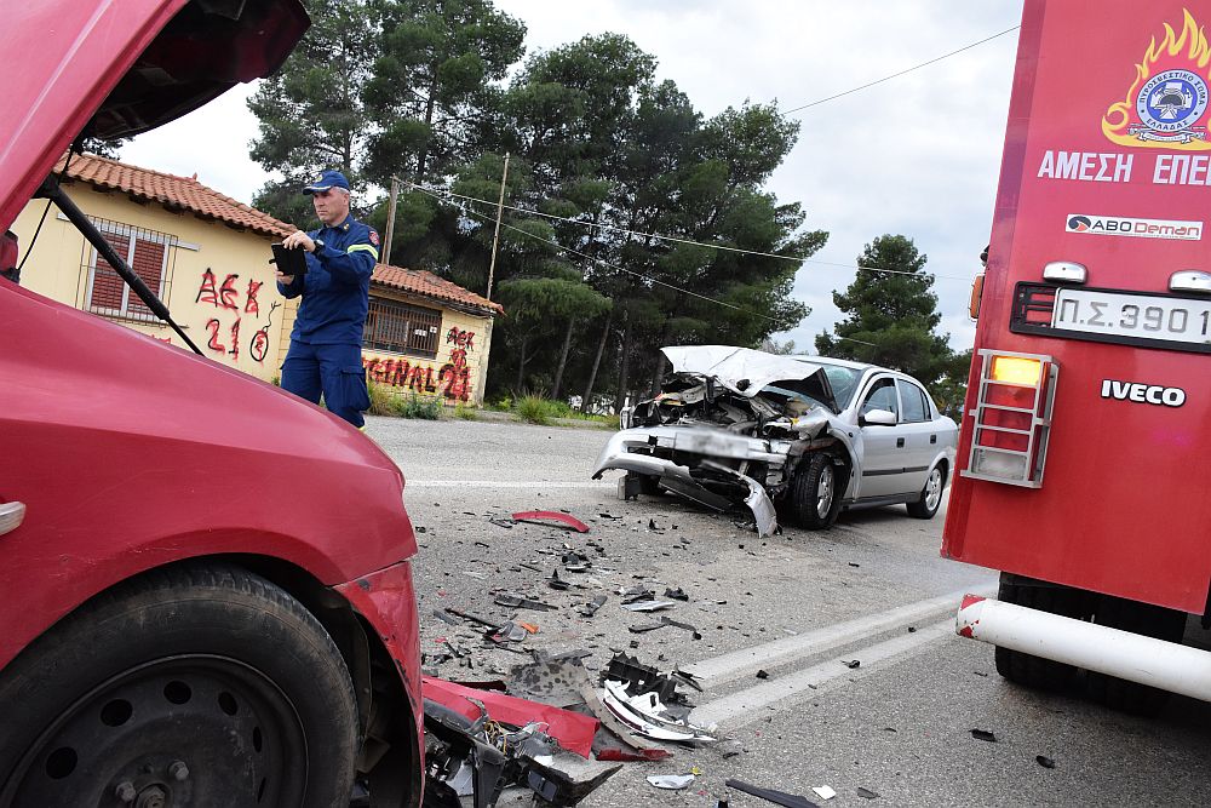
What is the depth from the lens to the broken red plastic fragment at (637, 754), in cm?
321.7
